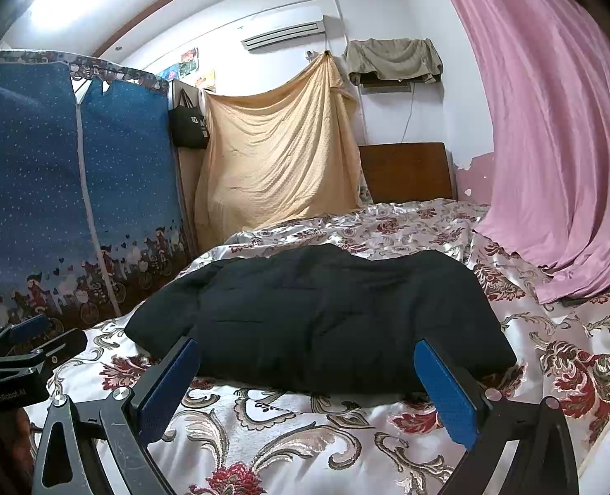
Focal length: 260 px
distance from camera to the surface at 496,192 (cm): 82.1
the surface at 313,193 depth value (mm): 1585
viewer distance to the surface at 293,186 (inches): 64.1
